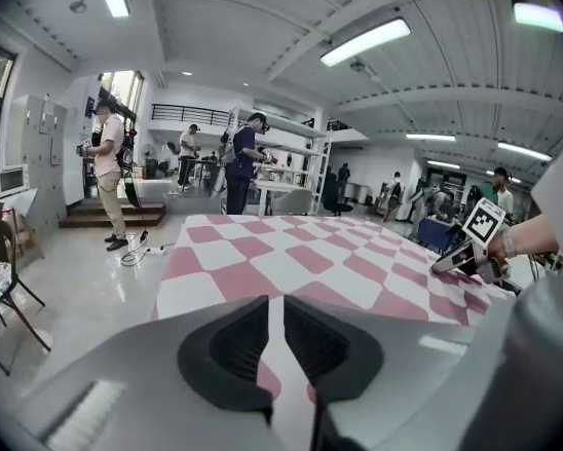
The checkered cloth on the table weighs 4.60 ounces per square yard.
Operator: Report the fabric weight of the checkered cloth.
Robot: The checkered cloth has a fabric weight of 4.60 ounces per square yard.
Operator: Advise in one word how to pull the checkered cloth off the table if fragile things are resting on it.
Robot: Slowly
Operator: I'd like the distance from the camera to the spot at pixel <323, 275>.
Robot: The range from the camera to the spot at pixel <323, 275> is 0.24 meters.
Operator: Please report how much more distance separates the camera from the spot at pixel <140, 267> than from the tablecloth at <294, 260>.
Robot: Compared with the tablecloth at <294, 260>, the spot at pixel <140, 267> is farther from the lens by 0.81 meters.
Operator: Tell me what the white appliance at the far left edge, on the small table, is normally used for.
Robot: It looks like a microwave, which is normally used for heating food.
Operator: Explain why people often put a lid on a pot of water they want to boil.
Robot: A lid traps heat, so the water boils sooner.
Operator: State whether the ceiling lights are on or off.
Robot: Switched on
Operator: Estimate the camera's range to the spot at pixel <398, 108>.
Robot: The distance from the camera to the spot at pixel <398, 108> is 2.42 meters.
